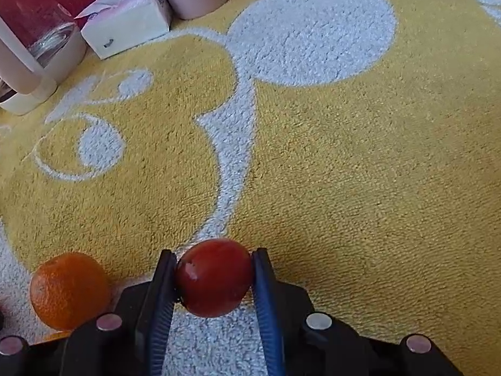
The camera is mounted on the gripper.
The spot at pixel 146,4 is 1.3 in above the table.
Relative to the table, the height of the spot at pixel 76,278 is 1.0 in.
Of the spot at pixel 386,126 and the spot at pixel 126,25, the spot at pixel 126,25 is higher.
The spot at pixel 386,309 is 0.0 in above the table.
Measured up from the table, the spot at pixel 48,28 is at 2.2 in.
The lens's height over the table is 5.0 in.
